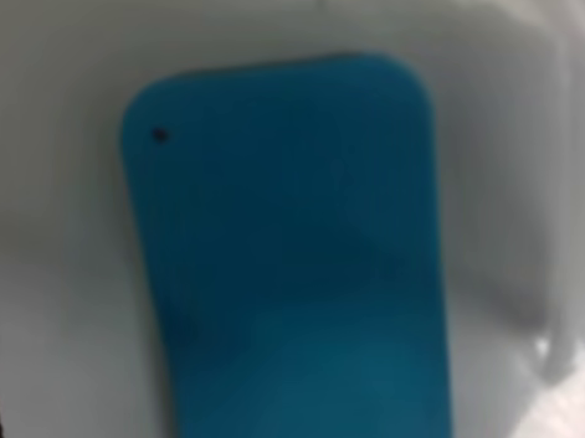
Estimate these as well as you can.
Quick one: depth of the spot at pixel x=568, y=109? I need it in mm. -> 122
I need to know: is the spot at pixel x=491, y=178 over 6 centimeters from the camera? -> Yes.
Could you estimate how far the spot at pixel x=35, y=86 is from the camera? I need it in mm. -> 114
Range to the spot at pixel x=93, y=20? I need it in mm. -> 112
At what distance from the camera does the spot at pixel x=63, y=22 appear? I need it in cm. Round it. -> 11
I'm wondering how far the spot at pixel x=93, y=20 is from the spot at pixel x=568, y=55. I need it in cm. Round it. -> 7
